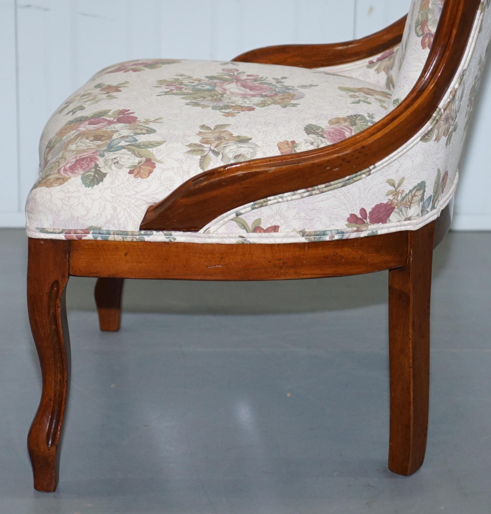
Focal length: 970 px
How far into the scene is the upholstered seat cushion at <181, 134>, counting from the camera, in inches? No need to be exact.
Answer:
49
